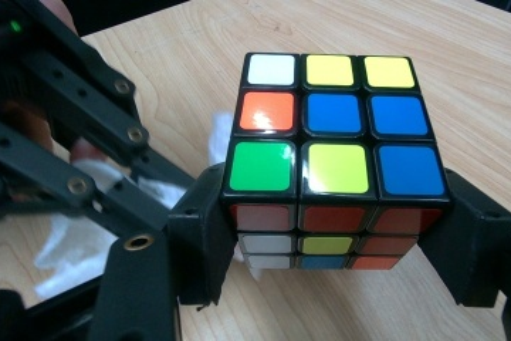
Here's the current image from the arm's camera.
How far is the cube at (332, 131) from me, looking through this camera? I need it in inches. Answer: About 2.9 inches from the camera.
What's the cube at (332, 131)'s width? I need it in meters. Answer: I'd estimate 0.049 meters.
